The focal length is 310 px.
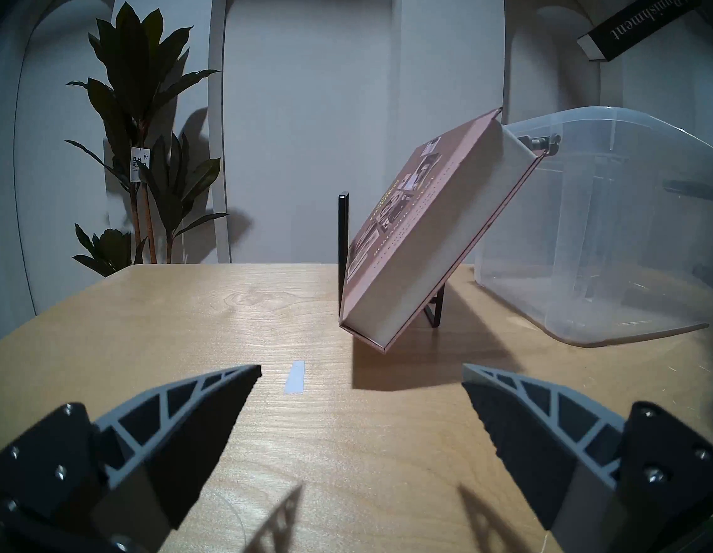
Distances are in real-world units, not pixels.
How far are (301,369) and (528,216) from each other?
0.295 metres

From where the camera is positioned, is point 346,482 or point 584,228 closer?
point 346,482

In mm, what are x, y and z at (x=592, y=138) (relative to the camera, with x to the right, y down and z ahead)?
(201, -119, 227)

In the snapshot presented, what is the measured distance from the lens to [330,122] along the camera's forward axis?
141.3cm

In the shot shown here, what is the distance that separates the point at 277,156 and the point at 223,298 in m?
1.210

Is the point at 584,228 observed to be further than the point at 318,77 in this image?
No

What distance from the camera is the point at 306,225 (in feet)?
5.043

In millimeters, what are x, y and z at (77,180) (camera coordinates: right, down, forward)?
(-1405, -486, 1311)

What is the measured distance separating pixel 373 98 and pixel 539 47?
99.9 centimetres

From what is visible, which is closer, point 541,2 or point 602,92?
point 541,2

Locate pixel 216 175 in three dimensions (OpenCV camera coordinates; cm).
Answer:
(-54.9, -39.4, 116.1)

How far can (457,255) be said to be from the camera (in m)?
0.193

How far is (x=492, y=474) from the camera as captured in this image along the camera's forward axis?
155mm

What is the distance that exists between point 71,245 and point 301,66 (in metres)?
1.480

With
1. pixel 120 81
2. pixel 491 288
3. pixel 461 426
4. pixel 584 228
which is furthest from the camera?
pixel 120 81

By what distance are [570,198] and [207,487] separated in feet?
1.175

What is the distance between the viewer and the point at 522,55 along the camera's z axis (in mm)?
1414

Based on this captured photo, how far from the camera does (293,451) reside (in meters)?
0.173

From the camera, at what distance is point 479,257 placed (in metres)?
0.465

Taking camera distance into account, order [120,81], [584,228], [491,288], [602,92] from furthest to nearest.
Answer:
1. [602,92]
2. [120,81]
3. [491,288]
4. [584,228]

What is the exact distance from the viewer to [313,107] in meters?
1.386

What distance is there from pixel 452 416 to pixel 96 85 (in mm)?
1367

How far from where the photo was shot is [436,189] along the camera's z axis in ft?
0.624
